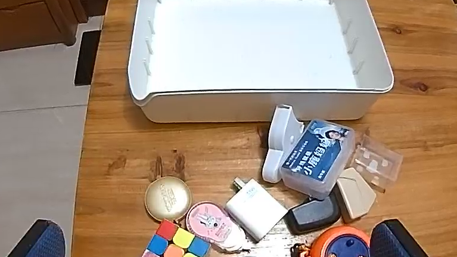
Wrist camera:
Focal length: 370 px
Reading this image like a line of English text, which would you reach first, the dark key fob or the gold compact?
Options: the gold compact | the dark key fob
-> the gold compact
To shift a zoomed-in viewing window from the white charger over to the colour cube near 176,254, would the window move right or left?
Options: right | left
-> left
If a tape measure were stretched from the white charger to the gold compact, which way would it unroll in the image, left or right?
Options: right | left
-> left
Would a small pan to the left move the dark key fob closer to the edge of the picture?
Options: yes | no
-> yes
